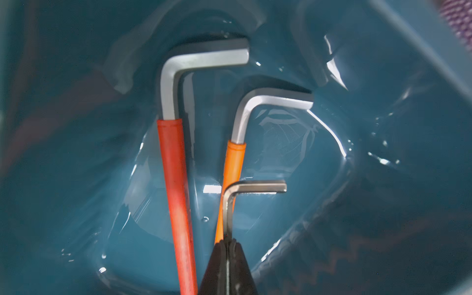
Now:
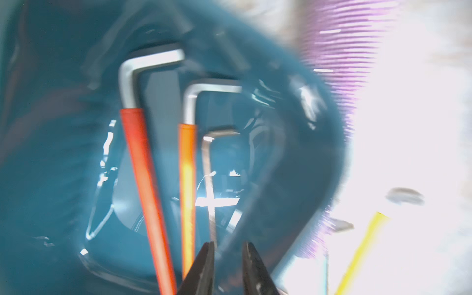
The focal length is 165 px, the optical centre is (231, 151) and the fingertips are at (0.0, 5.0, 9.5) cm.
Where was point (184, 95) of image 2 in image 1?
[238, 107]
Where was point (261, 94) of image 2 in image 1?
[336, 114]
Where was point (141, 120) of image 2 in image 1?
[180, 135]
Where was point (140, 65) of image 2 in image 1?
[190, 65]
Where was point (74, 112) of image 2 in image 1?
[97, 119]
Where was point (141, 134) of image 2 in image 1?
[179, 152]
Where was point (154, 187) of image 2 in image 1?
[187, 212]
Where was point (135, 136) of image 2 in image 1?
[172, 154]
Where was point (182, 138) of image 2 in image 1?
[229, 160]
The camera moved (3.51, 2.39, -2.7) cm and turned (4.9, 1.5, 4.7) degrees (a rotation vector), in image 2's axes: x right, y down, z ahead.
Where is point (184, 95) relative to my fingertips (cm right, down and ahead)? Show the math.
In image 1: (238, 107)
Lens distortion: small
Corrected for the turn = (238, 107) rotated by (-4.9, -1.5, -4.7) degrees = (231, 122)
Parallax in x = 231 - 184 = 47 px
Pixels from centre = 231 - 231 = 0 px
Depth = (focal length * move right - pixels from centre * move ahead) / parallax = (165 * 3.51 - 0 * (-2.7)) / 47 = (579.15 - 0) / 47 = 579.15 / 47 = 12.3 cm
Right of the camera ≈ -3.5 cm
Down from the camera ≈ -3.9 cm
From the fingertips = (right, down, depth) - fingertips = (-3.5, -3.9, 12.3) - (0.0, 5.0, 9.5) = (-3.5, -8.9, 2.8) cm
Between the fingers? no
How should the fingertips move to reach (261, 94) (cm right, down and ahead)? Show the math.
In image 1: (336, 114)
Lens distortion: small
Corrected for the turn = (336, 114) rotated by (-4.9, -1.5, -4.7) degrees = (326, 121)
Parallax in x = 326 - 261 = 65 px
Pixels from centre = 326 - 231 = 95 px
Depth = (focal length * move right - pixels from centre * move ahead) / parallax = (165 * 3.51 - 95 * (-2.7)) / 65 = (579.15 - (-256.5)) / 65 = 835.65 / 65 = 12.9 cm
Right of the camera ≈ 2.3 cm
Down from the camera ≈ -4.2 cm
From the fingertips = (right, down, depth) - fingertips = (2.3, -4.2, 12.9) - (0.0, 5.0, 9.5) = (2.3, -9.2, 3.4) cm
Between the fingers? no
